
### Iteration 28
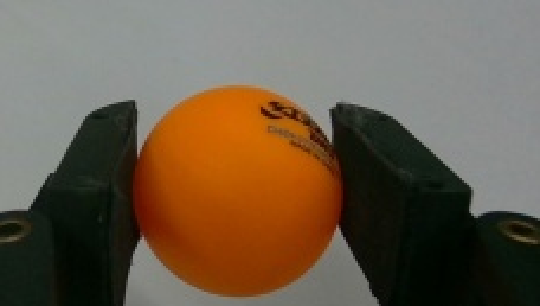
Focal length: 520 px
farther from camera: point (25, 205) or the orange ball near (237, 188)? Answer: Point (25, 205).
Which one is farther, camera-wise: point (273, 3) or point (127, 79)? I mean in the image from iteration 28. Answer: Point (273, 3).

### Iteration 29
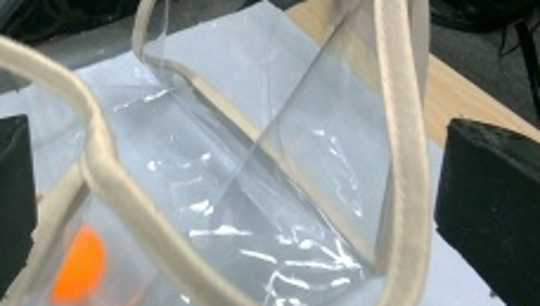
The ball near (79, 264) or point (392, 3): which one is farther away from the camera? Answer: The ball near (79, 264).
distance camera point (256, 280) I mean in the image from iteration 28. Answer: 8.7cm.
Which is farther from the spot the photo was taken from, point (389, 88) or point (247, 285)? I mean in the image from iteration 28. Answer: Point (389, 88).
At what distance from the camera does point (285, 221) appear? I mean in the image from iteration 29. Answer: 33.8cm.
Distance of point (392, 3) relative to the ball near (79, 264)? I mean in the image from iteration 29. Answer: 23.5cm.
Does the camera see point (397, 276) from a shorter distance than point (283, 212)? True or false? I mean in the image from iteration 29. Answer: True.
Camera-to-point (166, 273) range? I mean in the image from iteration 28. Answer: 16.6cm.
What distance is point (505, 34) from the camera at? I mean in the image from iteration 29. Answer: 155.4cm.
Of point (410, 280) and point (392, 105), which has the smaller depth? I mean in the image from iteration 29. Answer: Point (410, 280).
